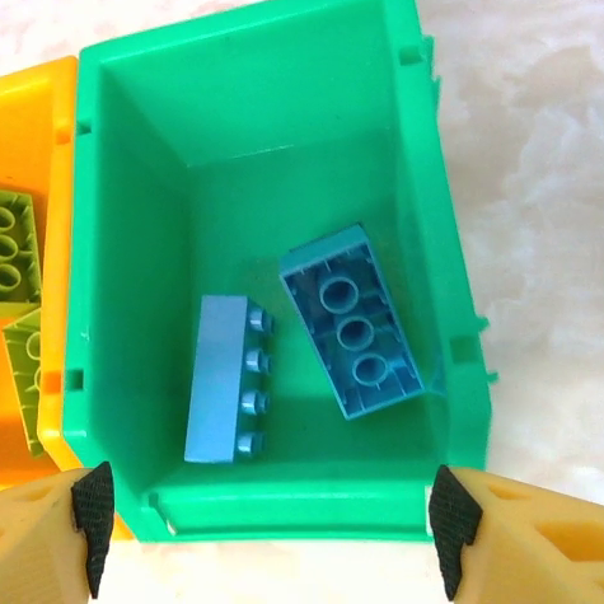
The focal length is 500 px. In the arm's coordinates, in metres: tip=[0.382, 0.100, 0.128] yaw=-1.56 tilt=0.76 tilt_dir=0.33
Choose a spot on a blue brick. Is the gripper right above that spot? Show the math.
Blue brick: at (331, 276)
Where the gripper would land: (337, 468)
Error right in the image ≈ 0.003 m
Error up in the image ≈ 0.062 m
Image right, in the arm's axes = (cos(yaw), sin(yaw)) = (cos(-1.56), sin(-1.56)) = (0.011, -1.000)
Image up, in the arm's axes = (-sin(yaw), cos(yaw)) = (1.000, 0.011)
Move = error right × image right + error up × image up = 0.003 × (0.011, -1.000) + 0.062 × (1.000, 0.011) = (0.062, -0.002) m
Target = tip + move = (0.382, 0.100) + (0.062, -0.002) = (0.444, 0.098) m
Distance to move = √(0.062² + (-0.002)²) = 0.062 m
Lined up (within 0.02 m)? 0.062 ≥ 0.02, so no
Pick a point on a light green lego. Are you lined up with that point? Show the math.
Light green lego: at (0, 260)
Where the gripper would land: (337, 468)
Error right in the image ≈ -0.161 m
Error up in the image ≈ 0.094 m
Image right, in the arm's axes = (cos(yaw), sin(yaw)) = (cos(-1.56), sin(-1.56)) = (0.011, -1.000)
Image up, in the arm's axes = (-sin(yaw), cos(yaw)) = (1.000, 0.011)
Move = error right × image right + error up × image up = -0.161 × (0.011, -1.000) + 0.094 × (1.000, 0.011) = (0.092, 0.162) m
Target = tip + move = (0.382, 0.100) + (0.092, 0.162) = (0.474, 0.262) m
Distance to move = √(0.092² + 0.162²) = 0.186 m
Lined up (within 0.02 m)? 0.186 ≥ 0.02, so no
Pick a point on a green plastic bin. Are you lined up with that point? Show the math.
Green plastic bin: at (246, 132)
Where the gripper would land: (337, 468)
Error right in the image ≈ -0.037 m
Error up in the image ≈ 0.143 m
Image right, in the arm's axes = (cos(yaw), sin(yaw)) = (cos(-1.56), sin(-1.56)) = (0.011, -1.000)
Image up, in the arm's axes = (-sin(yaw), cos(yaw)) = (1.000, 0.011)
Move = error right × image right + error up × image up = -0.037 × (0.011, -1.000) + 0.143 × (1.000, 0.011) = (0.143, 0.039) m
Target = tip + move = (0.382, 0.100) + (0.143, 0.039) = (0.525, 0.139) m
Distance to move = √(0.143² + 0.039²) = 0.148 m
Lined up (within 0.02 m)? 0.148 ≥ 0.02, so no
